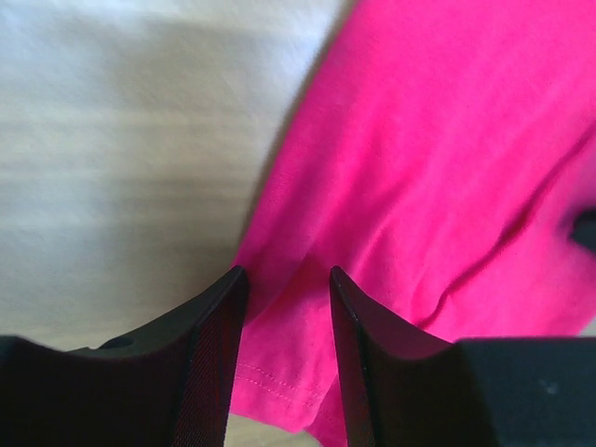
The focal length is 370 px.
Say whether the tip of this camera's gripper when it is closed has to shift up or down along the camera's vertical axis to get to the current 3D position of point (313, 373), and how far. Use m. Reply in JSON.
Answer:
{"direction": "down", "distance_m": 0.055}

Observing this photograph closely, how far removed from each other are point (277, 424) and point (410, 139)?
6.01 inches

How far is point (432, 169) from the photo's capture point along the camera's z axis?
15.6 cm

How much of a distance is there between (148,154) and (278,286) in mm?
74

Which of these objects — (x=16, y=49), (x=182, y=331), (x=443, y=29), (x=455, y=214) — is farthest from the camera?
(x=455, y=214)

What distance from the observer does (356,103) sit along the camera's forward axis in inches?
5.32

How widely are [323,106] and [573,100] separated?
5.05 inches

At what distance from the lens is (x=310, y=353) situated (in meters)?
0.172

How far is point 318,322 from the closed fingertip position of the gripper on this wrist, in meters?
0.036

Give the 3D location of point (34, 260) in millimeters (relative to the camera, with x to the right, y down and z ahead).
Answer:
(-92, 11, 125)

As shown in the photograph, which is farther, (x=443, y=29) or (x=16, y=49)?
(x=443, y=29)

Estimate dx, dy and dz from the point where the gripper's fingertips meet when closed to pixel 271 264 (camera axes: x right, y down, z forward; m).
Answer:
(-0.006, -0.001, 0.003)

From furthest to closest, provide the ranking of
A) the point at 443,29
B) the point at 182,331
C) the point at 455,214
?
1. the point at 455,214
2. the point at 443,29
3. the point at 182,331

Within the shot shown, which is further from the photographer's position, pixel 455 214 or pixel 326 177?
pixel 455 214

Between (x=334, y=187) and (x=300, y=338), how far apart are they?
72mm

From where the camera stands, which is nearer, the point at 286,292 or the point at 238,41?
the point at 238,41

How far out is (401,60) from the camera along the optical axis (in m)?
0.135

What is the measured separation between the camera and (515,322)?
218 mm

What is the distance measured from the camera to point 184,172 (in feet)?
0.429

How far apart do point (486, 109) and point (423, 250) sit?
6.8cm

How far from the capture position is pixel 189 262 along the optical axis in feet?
0.472

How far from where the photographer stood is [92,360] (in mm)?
44

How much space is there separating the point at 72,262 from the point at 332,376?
128mm

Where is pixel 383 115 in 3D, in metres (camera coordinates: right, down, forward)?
(0.032, -0.044, 0.140)

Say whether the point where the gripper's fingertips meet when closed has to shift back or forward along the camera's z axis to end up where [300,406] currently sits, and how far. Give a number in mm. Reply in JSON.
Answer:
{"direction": "forward", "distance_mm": 34}

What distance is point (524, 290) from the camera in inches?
8.27

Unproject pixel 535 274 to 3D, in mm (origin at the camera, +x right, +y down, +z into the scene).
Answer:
(136, 26, 209)
